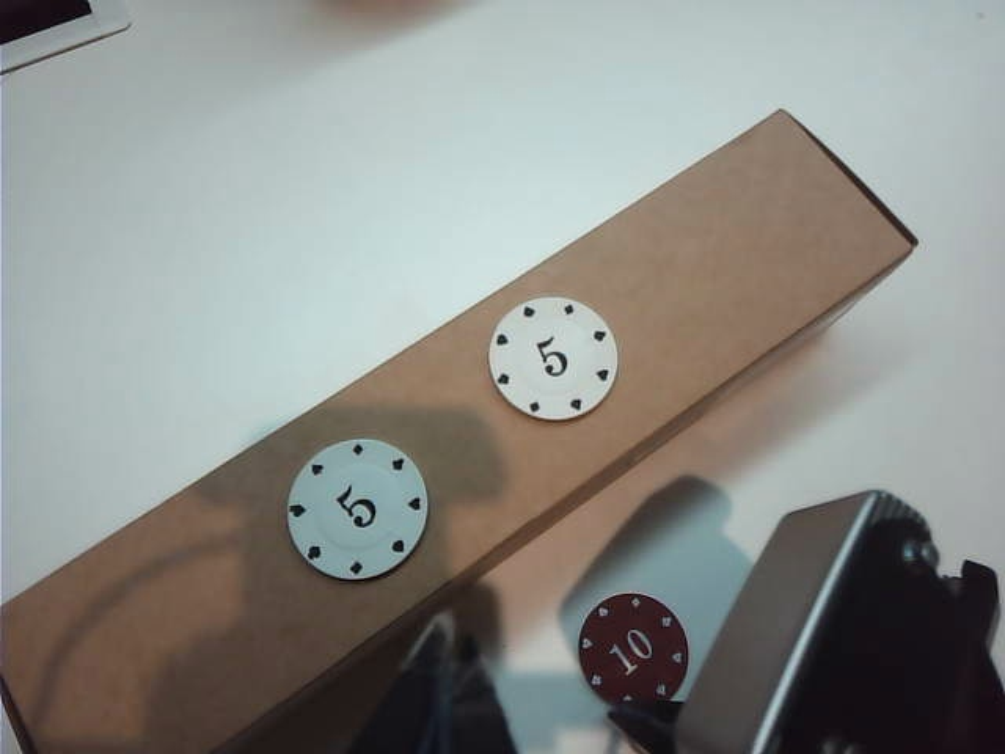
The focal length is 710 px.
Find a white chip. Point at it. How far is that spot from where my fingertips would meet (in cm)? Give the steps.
Where the fingertips would meet: at (446, 664), depth ≈ 9.5 cm
White chip: at (357, 506), depth ≈ 19.8 cm
Ahead = object depth - fingertip depth = 19.8 - 9.5 = 10.3 cm
Right of the fingertips ≈ -3.5 cm
Down from the fingertips ≈ -0.2 cm
Distance = √(ahead² + right² + down²) = √(10.3² + (-3.5)² + (-0.2)²) = 10.9 cm
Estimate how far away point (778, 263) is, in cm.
22.5
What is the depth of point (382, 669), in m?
0.250
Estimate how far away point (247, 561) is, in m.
0.195
